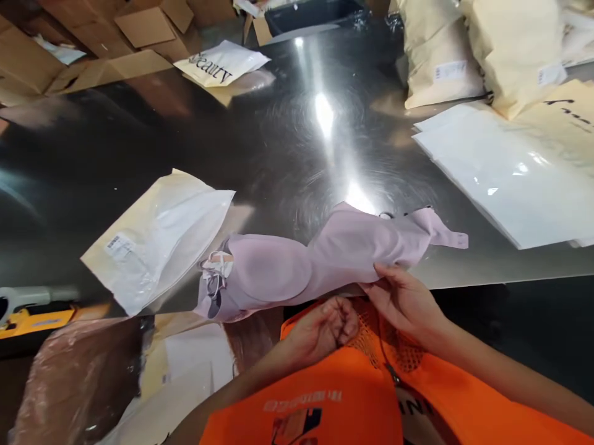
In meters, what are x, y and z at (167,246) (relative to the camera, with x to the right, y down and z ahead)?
(-0.234, 0.056, 0.352)

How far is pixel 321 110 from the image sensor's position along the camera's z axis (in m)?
3.663

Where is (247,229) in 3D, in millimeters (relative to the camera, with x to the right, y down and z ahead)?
(-121, 22, 472)

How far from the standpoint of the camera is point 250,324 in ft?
1.761

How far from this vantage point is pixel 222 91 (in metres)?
0.665

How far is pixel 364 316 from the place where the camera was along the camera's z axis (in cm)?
34.0

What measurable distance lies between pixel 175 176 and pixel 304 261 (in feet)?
1.319

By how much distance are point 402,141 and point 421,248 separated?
57.3 centimetres

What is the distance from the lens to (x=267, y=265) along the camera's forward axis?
0.328 m

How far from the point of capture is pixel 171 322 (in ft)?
2.163

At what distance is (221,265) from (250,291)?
0.093m

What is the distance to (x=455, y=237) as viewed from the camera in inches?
13.25

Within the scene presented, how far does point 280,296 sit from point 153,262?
26.4 centimetres

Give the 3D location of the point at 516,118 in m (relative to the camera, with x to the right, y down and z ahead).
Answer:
(0.442, -0.278, 0.388)

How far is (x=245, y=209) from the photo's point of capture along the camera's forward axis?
470 mm

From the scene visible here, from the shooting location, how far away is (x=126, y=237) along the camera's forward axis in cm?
43.8
